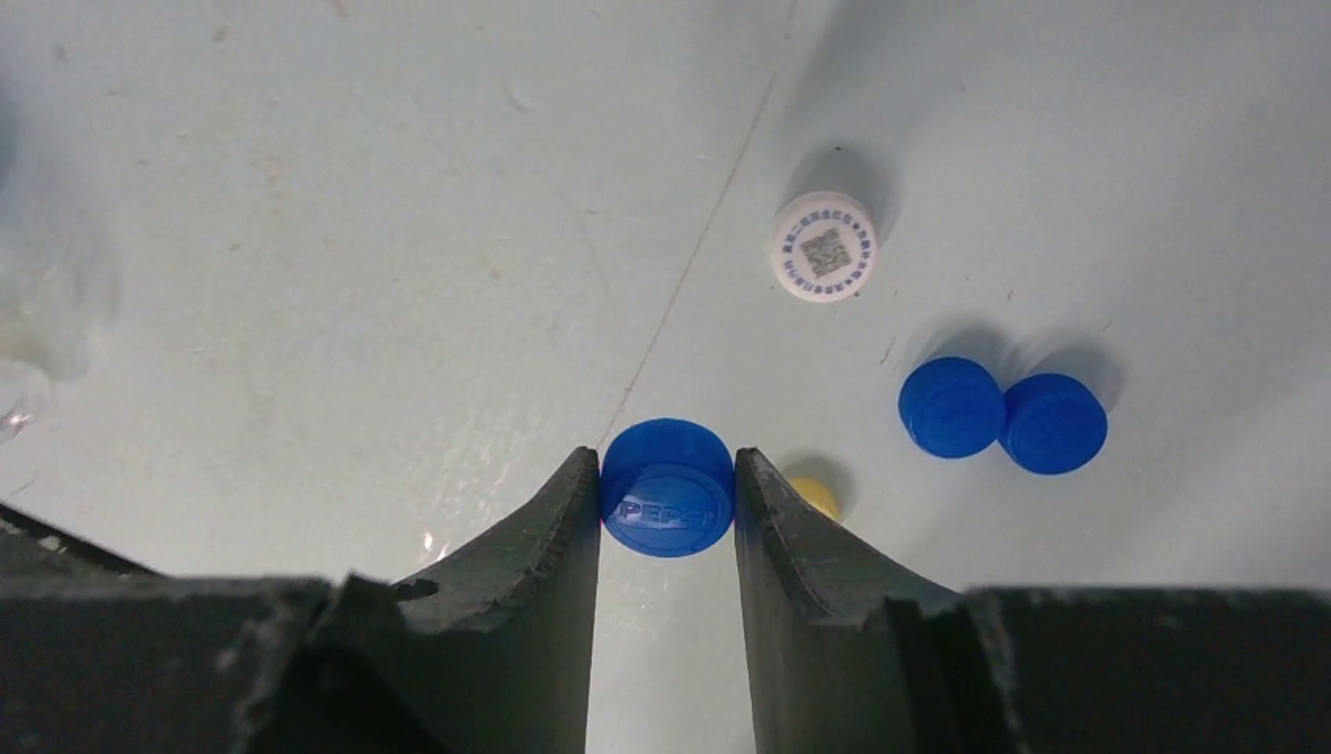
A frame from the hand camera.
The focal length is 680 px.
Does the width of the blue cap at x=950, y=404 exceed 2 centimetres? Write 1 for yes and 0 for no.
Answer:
1
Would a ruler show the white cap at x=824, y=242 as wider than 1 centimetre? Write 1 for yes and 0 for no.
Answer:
1
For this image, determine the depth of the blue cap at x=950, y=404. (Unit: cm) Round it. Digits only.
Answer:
20
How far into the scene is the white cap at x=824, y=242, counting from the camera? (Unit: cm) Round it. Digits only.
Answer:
19
